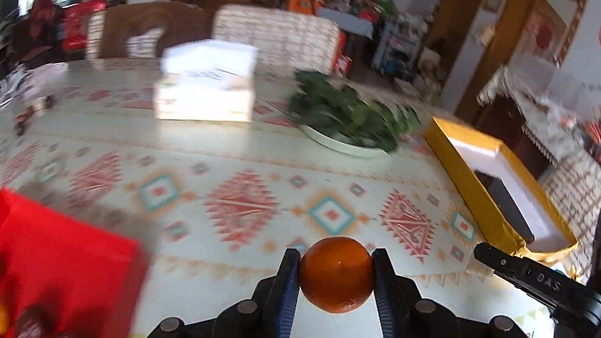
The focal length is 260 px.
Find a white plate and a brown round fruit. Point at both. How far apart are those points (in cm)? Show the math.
White plate: at (340, 147), depth ≈ 35.3 cm
Brown round fruit: at (336, 270), depth ≈ 10.4 cm
Difference in the image plane ≈ 8.9 cm
Depth difference = 35.3 − 10.4 = 24.9 cm
Straight-line distance = √(difference in the image plane² + depth difference²) = √(8.9² + 24.9²) = 26.4 cm
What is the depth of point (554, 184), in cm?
56.6
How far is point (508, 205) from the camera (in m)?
0.377
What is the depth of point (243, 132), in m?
0.338
